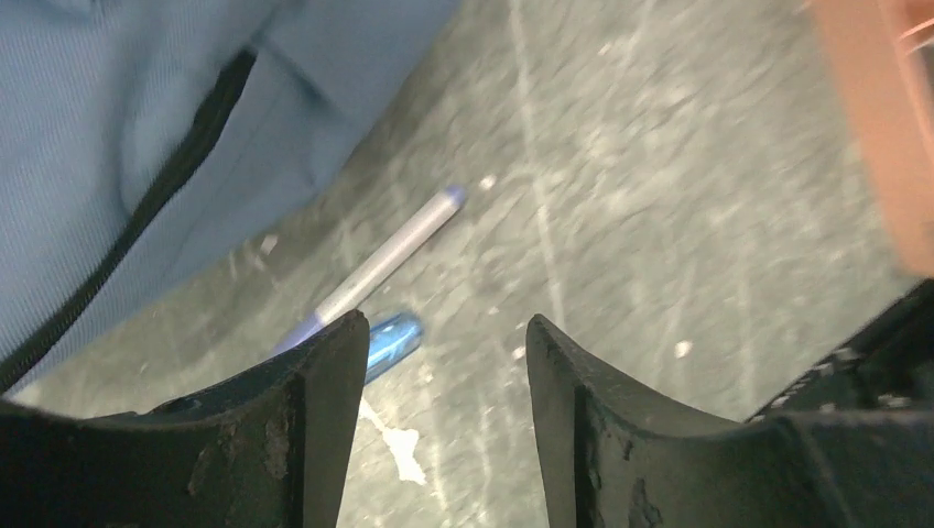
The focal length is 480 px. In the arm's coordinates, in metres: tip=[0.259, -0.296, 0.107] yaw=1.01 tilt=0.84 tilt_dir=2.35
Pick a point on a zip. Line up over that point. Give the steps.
Zip: pixel (215, 109)
Spot straight below the gripper: (406, 286)
Error right in the image: about -0.072 m
Error up in the image: about 0.067 m
Image right, in the arm's axes = (cos(yaw), sin(yaw)) = (cos(1.01), sin(1.01)) = (0.532, 0.847)
Image up, in the arm's axes = (-sin(yaw), cos(yaw)) = (-0.847, 0.532)
Move = error right * image right + error up * image up = -0.072 * (0.532, 0.847) + 0.067 * (-0.847, 0.532) = (-0.095, -0.025) m
Target = tip + move = (0.259, -0.296) + (-0.095, -0.025) = (0.164, -0.321) m
Distance to move = sqrt((-0.095)^2 + (-0.025)^2) = 0.098 m
Lined up before moving (within 0.02 m)? 0.098 >= 0.02, so no
